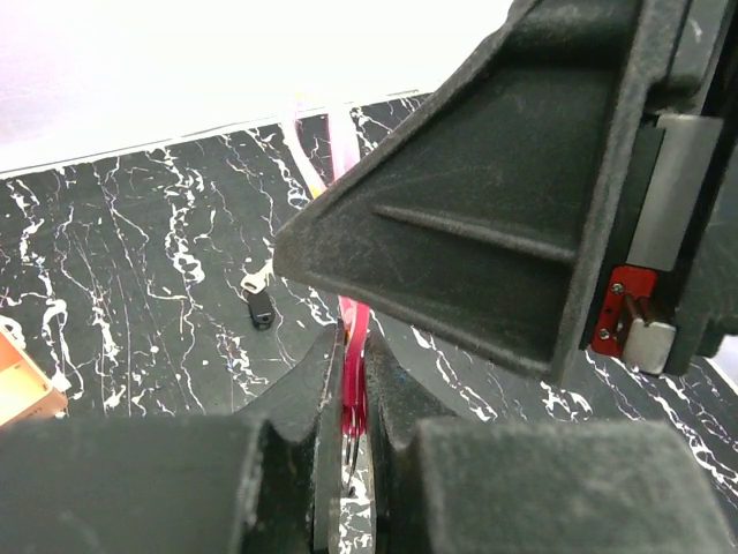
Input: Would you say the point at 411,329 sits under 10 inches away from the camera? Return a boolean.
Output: False
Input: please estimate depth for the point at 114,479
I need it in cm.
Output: 3.1
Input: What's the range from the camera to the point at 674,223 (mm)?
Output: 87
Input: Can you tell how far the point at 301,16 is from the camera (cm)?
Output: 56.0
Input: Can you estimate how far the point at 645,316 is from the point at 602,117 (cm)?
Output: 3.8
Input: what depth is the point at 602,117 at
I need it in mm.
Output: 78
